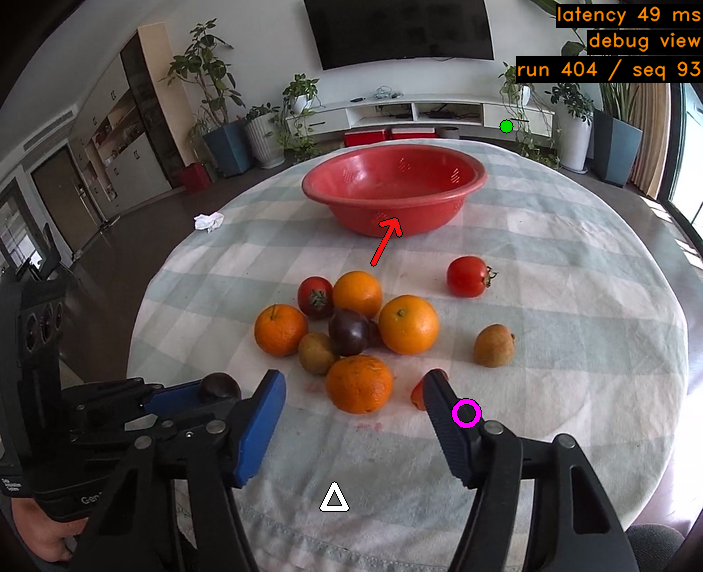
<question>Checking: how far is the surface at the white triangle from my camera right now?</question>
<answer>approx. 12.0 cm</answer>
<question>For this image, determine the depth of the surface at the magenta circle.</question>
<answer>approx. 8.2 cm</answer>
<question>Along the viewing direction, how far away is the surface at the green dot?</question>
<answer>approx. 130.5 cm</answer>
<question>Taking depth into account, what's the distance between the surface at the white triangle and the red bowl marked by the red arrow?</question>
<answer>approx. 20.8 cm</answer>
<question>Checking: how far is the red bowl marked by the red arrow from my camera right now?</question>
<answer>approx. 22.0 cm</answer>
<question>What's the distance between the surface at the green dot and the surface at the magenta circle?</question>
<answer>approx. 201.9 cm</answer>
